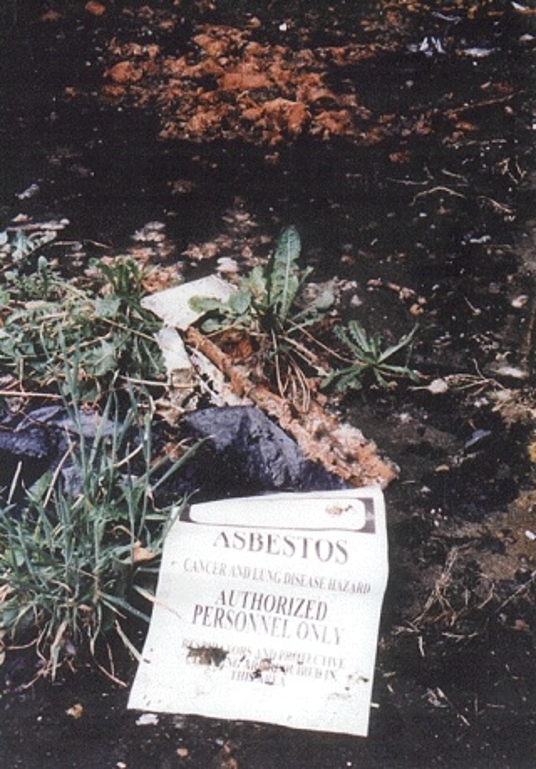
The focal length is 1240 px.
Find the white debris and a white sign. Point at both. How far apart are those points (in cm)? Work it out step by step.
White debris: pixel (181, 297), depth: about 170.1 cm
White sign: pixel (270, 612), depth: about 140.7 cm
Offset in the image plane: about 39.6 cm
Depth offset = 170.1 - 140.7 = 29.4 cm
Straight-line distance = sqrt(offset in the image plane^2 + depth offset^2) = sqrt(39.6^2 + 29.4^2) = 49.3 cm
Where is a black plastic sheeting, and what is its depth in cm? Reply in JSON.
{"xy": [247, 456], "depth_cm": 151.0}
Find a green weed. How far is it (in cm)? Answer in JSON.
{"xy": [371, 359], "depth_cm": 163.6}
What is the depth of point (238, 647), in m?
1.39
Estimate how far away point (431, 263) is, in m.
1.84
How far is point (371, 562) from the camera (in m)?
1.44
